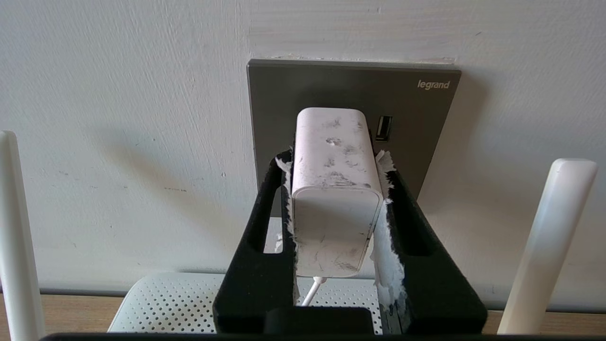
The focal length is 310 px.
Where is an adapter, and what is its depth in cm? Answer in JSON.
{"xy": [334, 189], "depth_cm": 9.7}
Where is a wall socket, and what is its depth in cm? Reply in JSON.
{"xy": [416, 123], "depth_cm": 14.8}
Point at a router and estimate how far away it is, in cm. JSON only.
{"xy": [165, 303], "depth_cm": 21.4}
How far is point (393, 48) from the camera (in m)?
0.14
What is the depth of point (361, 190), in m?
0.10
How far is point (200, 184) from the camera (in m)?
0.18
